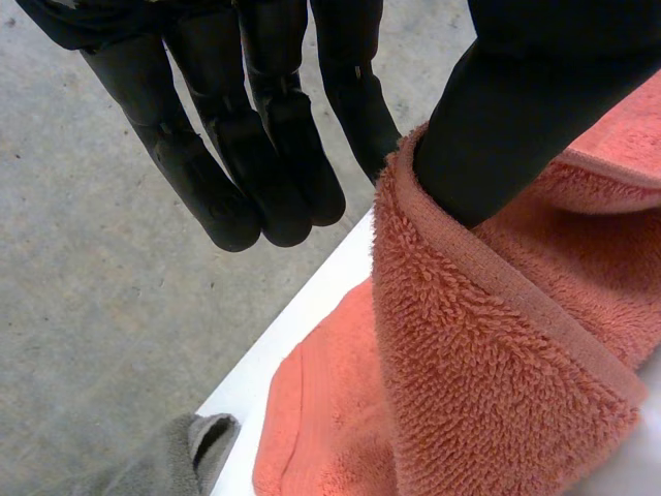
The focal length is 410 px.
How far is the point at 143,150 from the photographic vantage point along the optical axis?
527 mm

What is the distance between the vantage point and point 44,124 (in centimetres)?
48.7

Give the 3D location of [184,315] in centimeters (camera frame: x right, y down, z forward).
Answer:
(-19.9, 8.7, 54.6)

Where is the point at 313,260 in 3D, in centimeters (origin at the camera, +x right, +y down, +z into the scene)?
(-2.7, 1.4, 61.5)

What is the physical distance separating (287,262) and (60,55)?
38.8cm

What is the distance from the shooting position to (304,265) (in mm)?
610

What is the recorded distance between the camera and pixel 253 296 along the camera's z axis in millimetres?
581

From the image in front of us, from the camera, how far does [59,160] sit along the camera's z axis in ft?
1.61

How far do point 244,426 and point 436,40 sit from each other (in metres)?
0.69

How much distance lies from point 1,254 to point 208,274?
235 mm

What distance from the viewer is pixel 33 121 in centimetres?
48.2

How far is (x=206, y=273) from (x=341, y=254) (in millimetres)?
190

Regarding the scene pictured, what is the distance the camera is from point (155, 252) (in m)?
0.53

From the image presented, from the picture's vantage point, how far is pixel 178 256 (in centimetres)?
54.2

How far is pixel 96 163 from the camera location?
506mm

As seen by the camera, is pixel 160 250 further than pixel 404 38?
No

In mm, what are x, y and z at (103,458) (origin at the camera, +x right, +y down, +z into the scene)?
(-289, 263, 510)

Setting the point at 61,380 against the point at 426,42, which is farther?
the point at 426,42

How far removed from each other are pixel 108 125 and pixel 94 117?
18 millimetres

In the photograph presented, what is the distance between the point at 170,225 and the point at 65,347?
0.20 meters
